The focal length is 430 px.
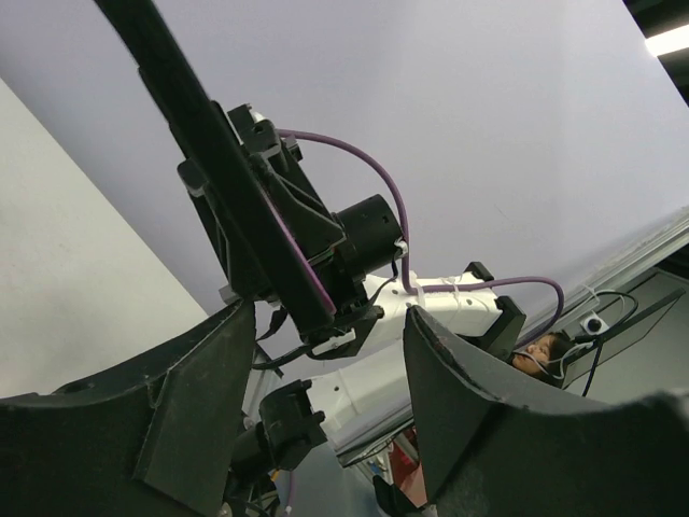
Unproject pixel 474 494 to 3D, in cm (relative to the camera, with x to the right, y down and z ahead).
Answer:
(2.3, 4.0, 7.2)

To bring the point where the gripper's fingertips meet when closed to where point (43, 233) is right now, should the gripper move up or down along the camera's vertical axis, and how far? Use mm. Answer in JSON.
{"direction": "up", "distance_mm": 55}

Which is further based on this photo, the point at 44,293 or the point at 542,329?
the point at 542,329

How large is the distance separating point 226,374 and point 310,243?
130 millimetres

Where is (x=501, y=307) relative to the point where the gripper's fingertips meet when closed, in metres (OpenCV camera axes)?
(0.189, 0.034, 0.339)

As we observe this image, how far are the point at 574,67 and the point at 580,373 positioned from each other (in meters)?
0.538

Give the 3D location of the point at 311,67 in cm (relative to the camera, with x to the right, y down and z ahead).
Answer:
(-5.3, -34.1, 73.4)

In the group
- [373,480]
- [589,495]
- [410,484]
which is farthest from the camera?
[410,484]

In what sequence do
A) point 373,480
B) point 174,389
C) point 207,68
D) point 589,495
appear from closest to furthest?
point 589,495
point 174,389
point 207,68
point 373,480

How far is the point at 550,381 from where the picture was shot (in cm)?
73.8

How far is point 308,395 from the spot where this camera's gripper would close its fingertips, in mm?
404

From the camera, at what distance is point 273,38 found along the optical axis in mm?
720

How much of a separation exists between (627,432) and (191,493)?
8.6 centimetres

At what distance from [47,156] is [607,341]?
0.923m

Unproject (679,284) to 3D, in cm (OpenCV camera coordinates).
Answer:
(255.9, 16.4, 316.9)

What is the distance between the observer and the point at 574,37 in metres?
0.743

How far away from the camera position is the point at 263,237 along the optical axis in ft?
0.460

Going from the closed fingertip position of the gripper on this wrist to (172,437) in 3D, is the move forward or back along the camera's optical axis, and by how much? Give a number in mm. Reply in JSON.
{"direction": "back", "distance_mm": 69}

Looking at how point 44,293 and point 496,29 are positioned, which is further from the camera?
point 496,29

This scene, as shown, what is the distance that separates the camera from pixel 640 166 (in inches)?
30.91

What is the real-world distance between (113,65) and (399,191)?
54.4 centimetres

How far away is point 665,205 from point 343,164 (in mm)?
618

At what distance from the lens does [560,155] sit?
784mm

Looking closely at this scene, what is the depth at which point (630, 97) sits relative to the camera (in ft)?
2.502

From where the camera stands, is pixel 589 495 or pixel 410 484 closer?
pixel 589 495

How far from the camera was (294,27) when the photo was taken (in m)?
0.718

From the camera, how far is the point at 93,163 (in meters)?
0.750
